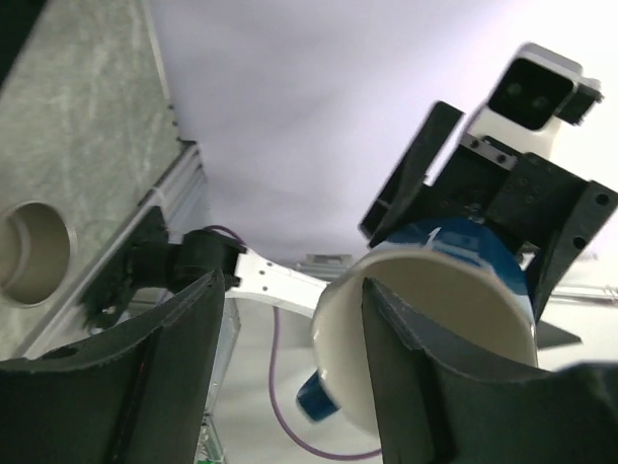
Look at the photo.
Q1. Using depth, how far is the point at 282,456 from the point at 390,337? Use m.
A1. Straight line: 1.073 meters.

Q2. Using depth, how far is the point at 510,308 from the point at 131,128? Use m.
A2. Straight line: 0.535 meters.

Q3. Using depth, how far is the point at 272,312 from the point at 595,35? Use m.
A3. Straight line: 0.898 meters.

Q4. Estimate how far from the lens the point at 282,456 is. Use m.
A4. Close to 1.013 meters.

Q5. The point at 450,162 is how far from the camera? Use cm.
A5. 27.1 centimeters.

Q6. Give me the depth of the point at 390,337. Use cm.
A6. The point at 390,337 sits about 9.8 centimeters away.

